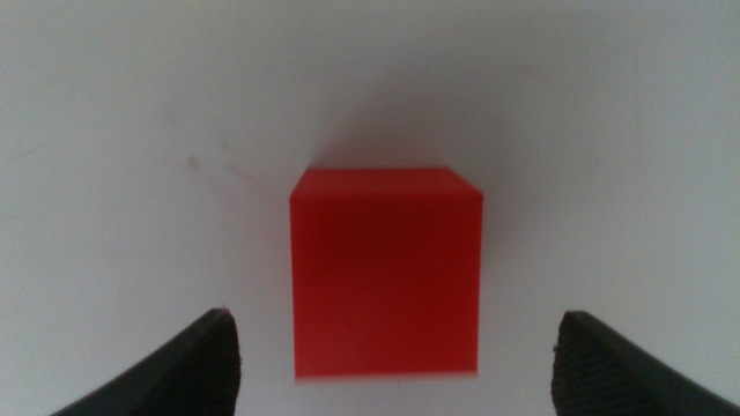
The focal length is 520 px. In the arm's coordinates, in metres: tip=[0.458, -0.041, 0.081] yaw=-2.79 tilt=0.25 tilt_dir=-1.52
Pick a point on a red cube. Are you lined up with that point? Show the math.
Red cube: at (386, 224)
Spot straight below the gripper: (387, 328)
Gap right in the picture ~ 0.000 m
Gap up in the picture ~ 0.028 m
Picture right, in the arm's axes = (cos(yaw), sin(yaw)) = (cos(-2.79), sin(-2.79)) = (-0.939, -0.344)
Picture up, in the arm's axes = (-sin(yaw), cos(yaw)) = (0.344, -0.939)
Move = gap right * picture right + gap up * picture up = 0.000 * (-0.939, -0.344) + 0.028 * (0.344, -0.939) = (0.010, -0.026) m
New position = tip + move = (0.458, -0.041) + (0.010, -0.026) = (0.468, -0.067) m
Length of the move = sqrt(0.010**2 + (-0.026)**2) = 0.028 m
Lined up (within 0.02 m)? 0.028 >= 0.02, so no
